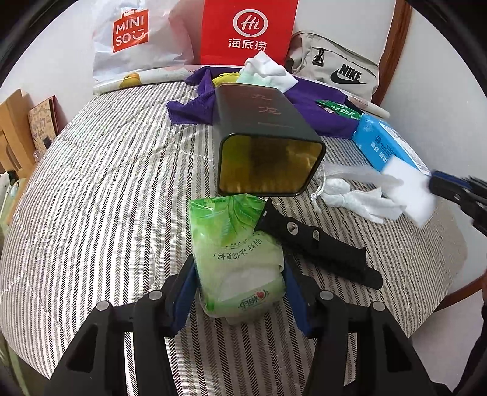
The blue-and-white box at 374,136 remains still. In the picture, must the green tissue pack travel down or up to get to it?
Up
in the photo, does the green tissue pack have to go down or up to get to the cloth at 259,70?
Up
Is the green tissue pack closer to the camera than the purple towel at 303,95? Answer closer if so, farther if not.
Closer
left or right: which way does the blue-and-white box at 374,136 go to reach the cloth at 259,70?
Left
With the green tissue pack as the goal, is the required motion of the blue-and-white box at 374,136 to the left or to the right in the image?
Left
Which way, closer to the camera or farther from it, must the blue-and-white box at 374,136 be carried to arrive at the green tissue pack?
Closer
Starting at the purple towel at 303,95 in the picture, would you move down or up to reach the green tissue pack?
Down
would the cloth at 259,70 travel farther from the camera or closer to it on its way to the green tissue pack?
Closer
